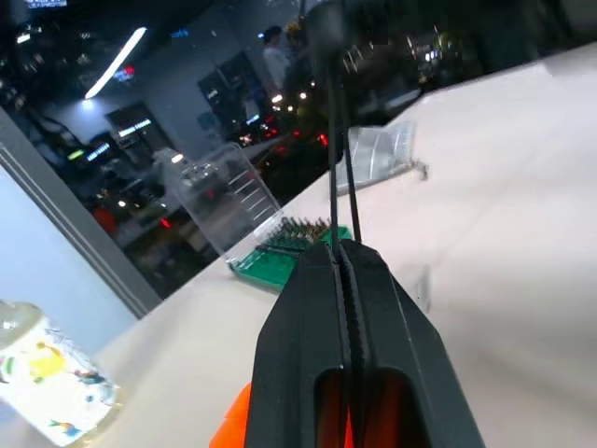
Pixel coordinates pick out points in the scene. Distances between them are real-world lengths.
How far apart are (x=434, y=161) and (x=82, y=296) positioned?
2.142ft

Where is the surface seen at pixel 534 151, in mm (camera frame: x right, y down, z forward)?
(249, -78, 382)

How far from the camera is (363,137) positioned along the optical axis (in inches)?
24.69

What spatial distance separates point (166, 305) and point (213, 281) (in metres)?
0.090

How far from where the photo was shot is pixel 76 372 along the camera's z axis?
1.103 ft

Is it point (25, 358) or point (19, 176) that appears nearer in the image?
point (25, 358)

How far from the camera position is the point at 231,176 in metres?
0.501

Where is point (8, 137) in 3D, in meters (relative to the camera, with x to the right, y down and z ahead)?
(-0.483, -0.147, 0.605)

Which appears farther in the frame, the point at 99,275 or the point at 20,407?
the point at 99,275

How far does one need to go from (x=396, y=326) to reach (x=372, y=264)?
1.8 cm

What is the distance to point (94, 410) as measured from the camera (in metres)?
0.338

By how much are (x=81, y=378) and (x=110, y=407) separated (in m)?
0.041

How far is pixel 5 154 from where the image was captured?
0.604 meters

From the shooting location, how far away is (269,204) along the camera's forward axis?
520 millimetres

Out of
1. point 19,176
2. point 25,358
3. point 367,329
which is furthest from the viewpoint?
point 19,176

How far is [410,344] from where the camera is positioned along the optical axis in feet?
0.201

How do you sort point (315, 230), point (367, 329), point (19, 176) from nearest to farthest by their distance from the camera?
point (367, 329), point (315, 230), point (19, 176)

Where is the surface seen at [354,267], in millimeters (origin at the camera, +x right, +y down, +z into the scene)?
(12, 9, 79)

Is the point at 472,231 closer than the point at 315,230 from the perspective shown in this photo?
Yes

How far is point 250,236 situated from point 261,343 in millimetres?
444

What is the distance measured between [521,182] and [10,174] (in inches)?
29.84

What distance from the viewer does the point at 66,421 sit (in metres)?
0.325

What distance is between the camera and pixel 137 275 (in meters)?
0.715
